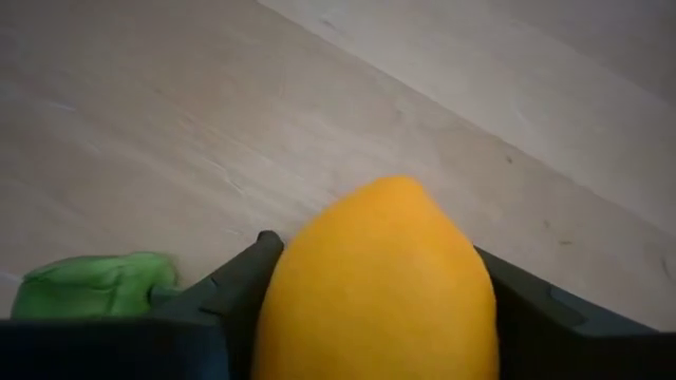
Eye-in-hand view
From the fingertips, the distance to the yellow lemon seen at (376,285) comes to 4.4 cm.
